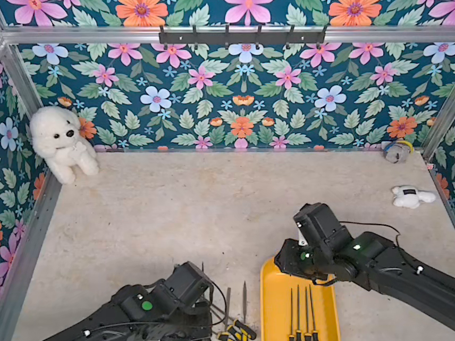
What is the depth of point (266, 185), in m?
1.15
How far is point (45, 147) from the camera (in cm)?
105.0
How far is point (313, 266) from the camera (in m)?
0.71
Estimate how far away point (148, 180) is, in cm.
116.4
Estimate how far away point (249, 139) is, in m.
1.24
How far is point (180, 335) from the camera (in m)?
0.68
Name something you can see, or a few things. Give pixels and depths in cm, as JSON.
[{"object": "white plush bear", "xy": [65, 152], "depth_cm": 108.8}]
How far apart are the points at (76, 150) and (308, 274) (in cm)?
72.6
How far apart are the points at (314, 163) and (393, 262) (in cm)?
67.3
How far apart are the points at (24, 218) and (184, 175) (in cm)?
47.0
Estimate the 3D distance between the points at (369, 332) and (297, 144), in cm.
60.4
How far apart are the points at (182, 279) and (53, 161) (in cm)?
66.5
